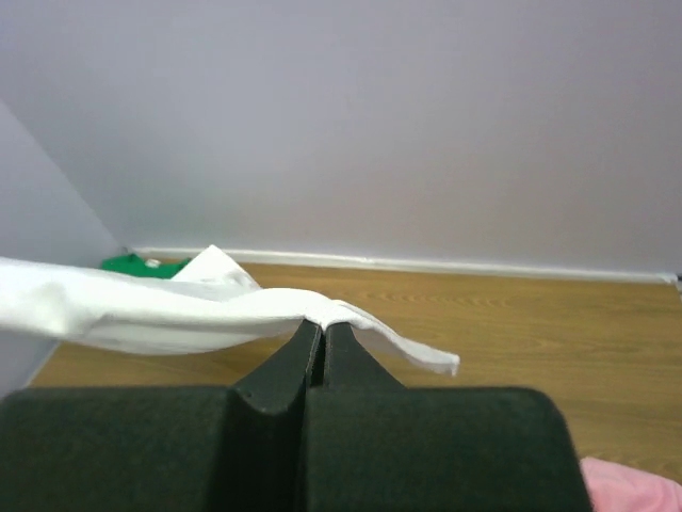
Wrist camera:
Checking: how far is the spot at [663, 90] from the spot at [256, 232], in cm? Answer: Approximately 69.0 centimetres.
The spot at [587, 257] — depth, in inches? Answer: It's about 27.6 inches away.
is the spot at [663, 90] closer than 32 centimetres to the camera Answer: No
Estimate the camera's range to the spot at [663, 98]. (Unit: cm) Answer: Roughly 49.5 centimetres.
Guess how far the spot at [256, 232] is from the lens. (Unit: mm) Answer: Looks like 867 millimetres.
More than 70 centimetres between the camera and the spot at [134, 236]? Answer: Yes
